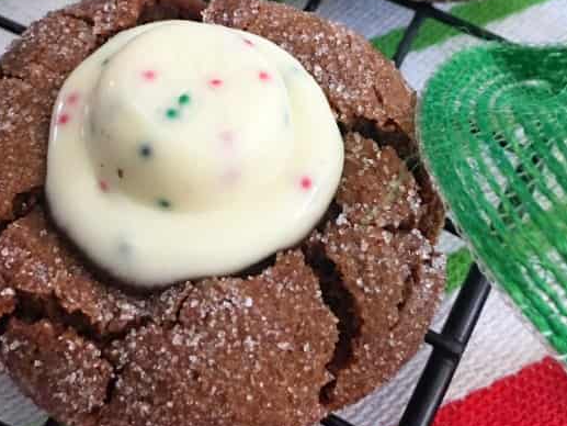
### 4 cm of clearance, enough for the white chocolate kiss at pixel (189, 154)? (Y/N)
Y

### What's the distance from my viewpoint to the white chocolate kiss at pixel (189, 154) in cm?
16.6 cm

